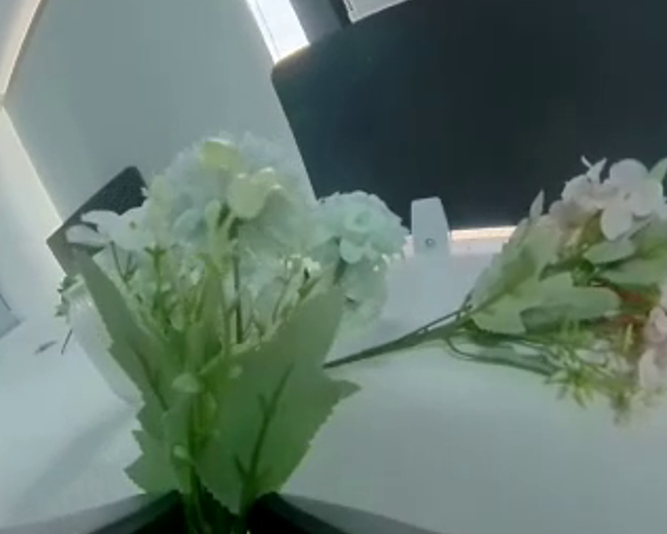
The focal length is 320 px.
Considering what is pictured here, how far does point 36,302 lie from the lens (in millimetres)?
998

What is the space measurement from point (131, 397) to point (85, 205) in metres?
0.665

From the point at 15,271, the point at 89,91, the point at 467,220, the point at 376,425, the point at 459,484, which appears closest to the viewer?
the point at 459,484

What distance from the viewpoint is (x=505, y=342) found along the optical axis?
202 mm

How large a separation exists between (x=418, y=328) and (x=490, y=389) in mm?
81

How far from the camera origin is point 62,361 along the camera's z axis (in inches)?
15.14

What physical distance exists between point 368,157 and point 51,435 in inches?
18.06

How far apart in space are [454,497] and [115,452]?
237mm

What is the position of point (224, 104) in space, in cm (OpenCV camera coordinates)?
(-19.9, -33.7, 60.9)

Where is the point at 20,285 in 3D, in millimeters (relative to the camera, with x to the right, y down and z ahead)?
(-1309, 11, 943)

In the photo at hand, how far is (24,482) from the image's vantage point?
15.0 centimetres

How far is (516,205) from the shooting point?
327mm

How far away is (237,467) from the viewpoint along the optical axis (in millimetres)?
81

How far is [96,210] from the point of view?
0.636m

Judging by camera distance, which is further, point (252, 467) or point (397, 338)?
point (397, 338)

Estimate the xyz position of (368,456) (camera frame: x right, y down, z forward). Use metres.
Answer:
(0.023, 0.096, 0.151)

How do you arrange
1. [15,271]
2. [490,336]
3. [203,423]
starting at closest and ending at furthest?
[203,423], [490,336], [15,271]

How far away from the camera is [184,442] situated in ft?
0.254

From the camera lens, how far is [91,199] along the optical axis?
62.6 centimetres

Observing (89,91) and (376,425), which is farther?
(89,91)

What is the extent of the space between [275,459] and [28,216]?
1.607 m

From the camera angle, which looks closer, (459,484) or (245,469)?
(245,469)

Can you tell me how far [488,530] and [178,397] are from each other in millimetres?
134
